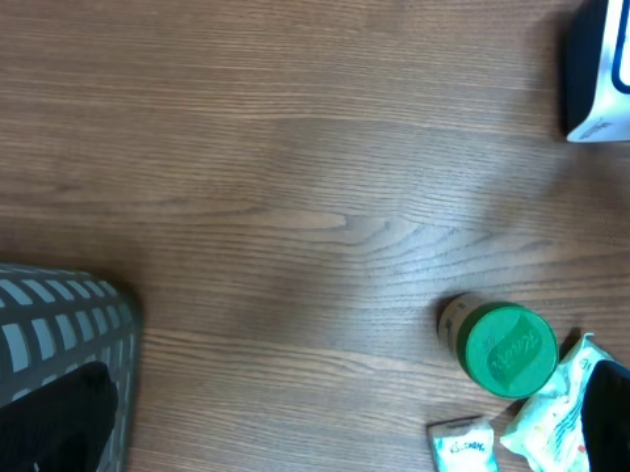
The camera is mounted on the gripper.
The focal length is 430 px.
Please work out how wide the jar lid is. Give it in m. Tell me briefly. My estimate is 0.063 m.
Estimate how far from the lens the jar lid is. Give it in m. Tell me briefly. Roughly 0.297 m.
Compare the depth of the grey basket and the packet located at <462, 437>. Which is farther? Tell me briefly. The packet sits farther back.
